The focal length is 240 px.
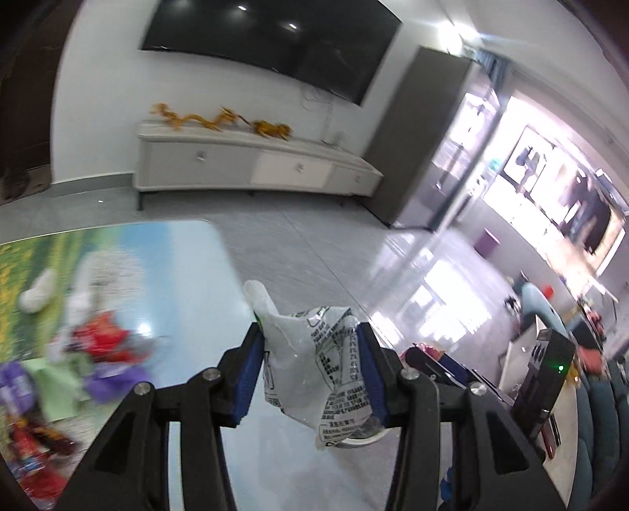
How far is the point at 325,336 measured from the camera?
0.114m

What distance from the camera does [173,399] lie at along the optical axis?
6.3cm

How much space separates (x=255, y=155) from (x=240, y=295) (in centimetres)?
110.9

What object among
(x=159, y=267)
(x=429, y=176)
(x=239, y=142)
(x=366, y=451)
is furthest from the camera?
(x=429, y=176)

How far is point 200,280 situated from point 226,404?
279mm

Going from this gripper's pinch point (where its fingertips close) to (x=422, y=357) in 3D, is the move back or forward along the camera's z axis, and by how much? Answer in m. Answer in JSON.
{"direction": "forward", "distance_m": 0.052}

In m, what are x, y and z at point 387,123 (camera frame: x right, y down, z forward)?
(0.680, -1.263, 1.812)

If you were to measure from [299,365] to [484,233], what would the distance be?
394.6 cm

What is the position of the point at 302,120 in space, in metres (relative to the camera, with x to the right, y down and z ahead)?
(-0.058, -1.020, 1.490)

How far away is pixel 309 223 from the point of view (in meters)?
1.533

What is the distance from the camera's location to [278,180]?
4.686 feet

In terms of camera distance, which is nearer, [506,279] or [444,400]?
[444,400]

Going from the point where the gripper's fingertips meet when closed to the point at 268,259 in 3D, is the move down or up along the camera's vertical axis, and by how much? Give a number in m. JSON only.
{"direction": "up", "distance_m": 0.060}

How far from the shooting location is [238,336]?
275mm

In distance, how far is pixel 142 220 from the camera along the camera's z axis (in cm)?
95.2

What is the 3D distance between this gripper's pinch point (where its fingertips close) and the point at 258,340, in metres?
0.035

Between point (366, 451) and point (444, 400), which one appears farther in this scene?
point (366, 451)

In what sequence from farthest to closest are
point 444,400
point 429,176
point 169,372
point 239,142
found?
point 429,176
point 239,142
point 169,372
point 444,400

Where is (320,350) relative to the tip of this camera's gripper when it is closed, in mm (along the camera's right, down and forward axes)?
(5, 7, -18)

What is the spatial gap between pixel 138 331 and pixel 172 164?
1032mm

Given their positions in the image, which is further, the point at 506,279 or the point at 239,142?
the point at 506,279

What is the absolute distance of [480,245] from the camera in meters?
3.059

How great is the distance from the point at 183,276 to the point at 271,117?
1.433m

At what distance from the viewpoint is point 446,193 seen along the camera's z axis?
219.8 centimetres

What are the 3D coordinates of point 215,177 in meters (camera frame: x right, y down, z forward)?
(-0.509, -0.467, 1.157)

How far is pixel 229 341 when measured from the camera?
0.870ft

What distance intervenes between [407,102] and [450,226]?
2.407 m
